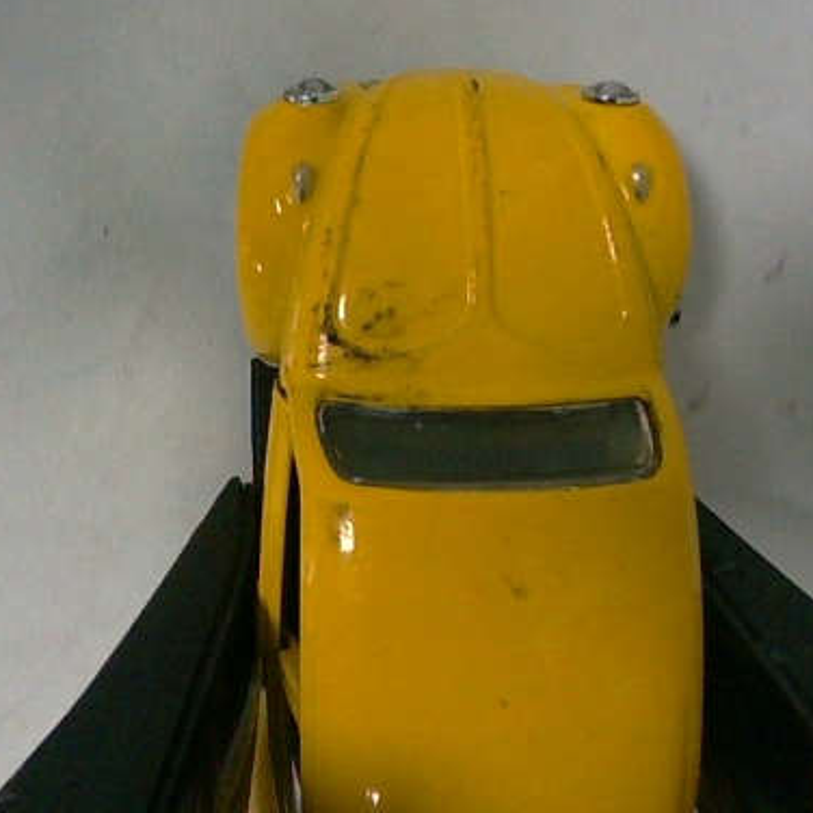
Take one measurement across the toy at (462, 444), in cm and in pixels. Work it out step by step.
True size: about 3.7 cm
Edges: (270, 450), (682, 438)
Apparent size = sqrt((682 - 270)^2 + (450 - 438)^2) = 412 px
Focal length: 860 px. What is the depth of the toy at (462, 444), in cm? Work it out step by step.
Depth = focal length * true size / apparent size = 860 * 3.7 / 412 = 7.7 cm
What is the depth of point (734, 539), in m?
0.080
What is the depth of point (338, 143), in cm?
8.4
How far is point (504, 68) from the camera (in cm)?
11.0
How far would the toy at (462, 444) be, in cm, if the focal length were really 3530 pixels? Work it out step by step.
Depth = focal length * true size / apparent size = 3530 * 3.7 / 412 = 31.7 cm
